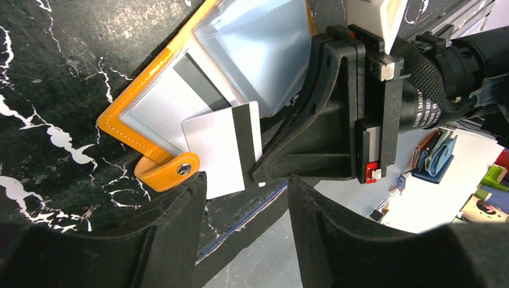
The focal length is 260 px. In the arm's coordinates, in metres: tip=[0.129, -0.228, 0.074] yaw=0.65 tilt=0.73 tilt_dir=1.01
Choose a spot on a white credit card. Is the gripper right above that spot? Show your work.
White credit card: pixel (221, 132)
Going straight down, the gripper lands at: (198, 138)
Gap right in the picture ≈ 0.016 m
Gap up in the picture ≈ 0.000 m
Picture right, in the arm's axes = (cos(yaw), sin(yaw)) = (cos(0.65), sin(0.65)) = (0.796, 0.605)
Picture up, in the arm's axes = (-sin(yaw), cos(yaw)) = (-0.605, 0.796)
Move = gap right × picture right + gap up × picture up = 0.016 × (0.796, 0.605) + 0.000 × (-0.605, 0.796) = (0.013, 0.010) m
Target = tip + move = (0.129, -0.228) + (0.013, 0.010) = (0.142, -0.218) m
Length of the move = √(0.013² + 0.010²) = 0.016 m
Lined up (within 0.02 m)? 0.016 < 0.02, so yes
